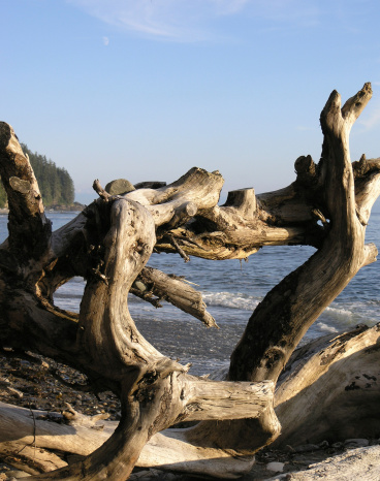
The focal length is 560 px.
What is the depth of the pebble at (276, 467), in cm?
472.7
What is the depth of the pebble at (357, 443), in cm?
525.0
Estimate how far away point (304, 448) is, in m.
5.160
